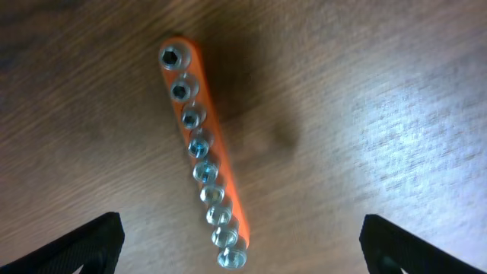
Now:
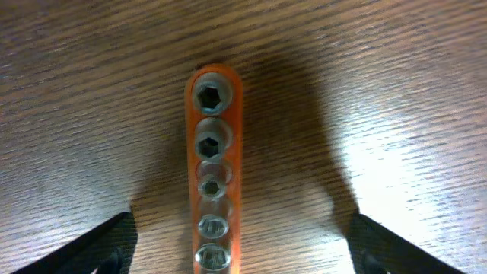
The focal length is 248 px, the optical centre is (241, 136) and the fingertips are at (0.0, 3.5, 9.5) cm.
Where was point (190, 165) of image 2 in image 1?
[176, 111]
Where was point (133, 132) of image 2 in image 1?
[137, 100]
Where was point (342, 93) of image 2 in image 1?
[273, 35]
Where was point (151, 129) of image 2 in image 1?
[148, 95]
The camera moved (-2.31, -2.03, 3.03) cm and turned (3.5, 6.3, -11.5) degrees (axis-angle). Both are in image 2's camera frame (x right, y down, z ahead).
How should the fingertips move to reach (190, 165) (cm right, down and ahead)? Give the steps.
In image 1: (176, 111)
Lens distortion: small
With the camera's turn undone = (176, 111) rotated by (-3.5, -6.3, 11.5) degrees = (152, 110)
Parallax in y = 110 - 165 = -55 px
Pixels from centre = 110 - 136 = -26 px
Depth = (focal length * move down - pixels from centre * move ahead) / parallax = (248 * (-2.03) - (-26) * 3.03) / (-55) = (-503.44 - (-78.78)) / (-55) = -424.66 / (-55) = 7.7 cm
Right of the camera = (x - centre x) * depth / focal length = (190 - 241) * 7.7 / 248 = -1.6 cm
Down from the camera = (y - centre y) * depth / focal length = (165 - 136) * 7.7 / 248 = 0.9 cm
Offset = (right, down, depth) - fingertips = (-1.6, 0.9, 7.7) - (0.0, 3.5, 9.5) = (-1.6, -2.6, -1.8) cm
Would the fingertips close on that exact spot? no
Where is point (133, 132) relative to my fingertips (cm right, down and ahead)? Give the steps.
In image 1: (137, 100)
Lens distortion: small
With the camera's turn undone = (137, 100) rotated by (-3.5, -6.3, 11.5) degrees = (113, 90)
Parallax in y = 90 - 132 = -42 px
Pixels from centre = 90 - 136 = -46 px
Depth = (focal length * move down - pixels from centre * move ahead) / parallax = (248 * (-2.03) - (-46) * 3.03) / (-42) = (-503.44 - (-139.38)) / (-42) = -364.06 / (-42) = 8.7 cm
Right of the camera = (x - centre x) * depth / focal length = (133 - 241) * 8.7 / 248 = -3.8 cm
Down from the camera = (y - centre y) * depth / focal length = (132 - 136) * 8.7 / 248 = -0.1 cm
Offset = (right, down, depth) - fingertips = (-3.8, -0.1, 8.7) - (0.0, 3.5, 9.5) = (-3.8, -3.6, -0.8) cm
Would the fingertips close on that exact spot? no
